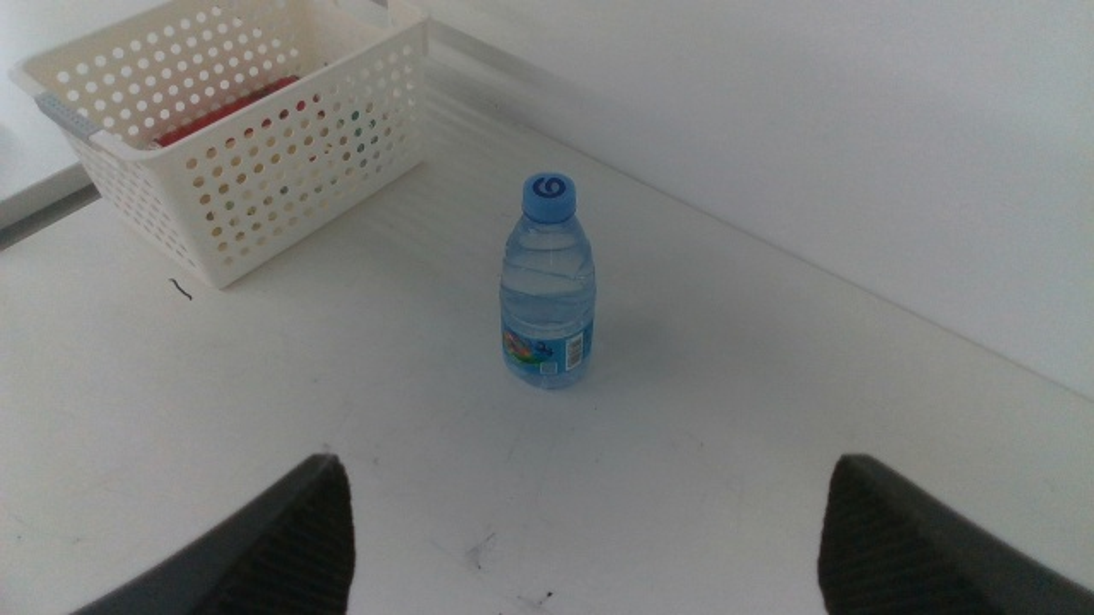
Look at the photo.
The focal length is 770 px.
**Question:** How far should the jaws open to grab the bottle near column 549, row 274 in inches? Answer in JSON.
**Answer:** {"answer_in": 2.3}

